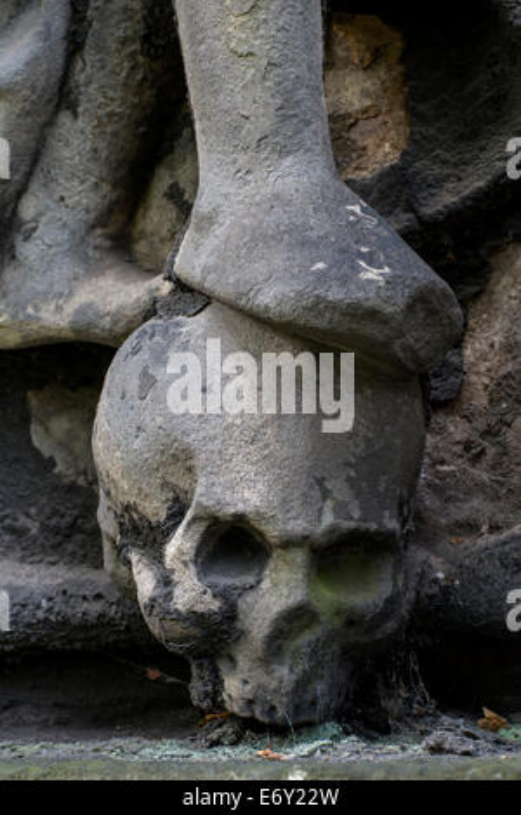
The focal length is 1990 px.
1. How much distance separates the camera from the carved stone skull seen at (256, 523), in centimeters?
About 93.6 cm.
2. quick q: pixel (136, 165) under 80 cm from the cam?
No.
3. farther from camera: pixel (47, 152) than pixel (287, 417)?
Yes.
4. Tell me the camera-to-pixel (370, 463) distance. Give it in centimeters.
About 95.4 cm.
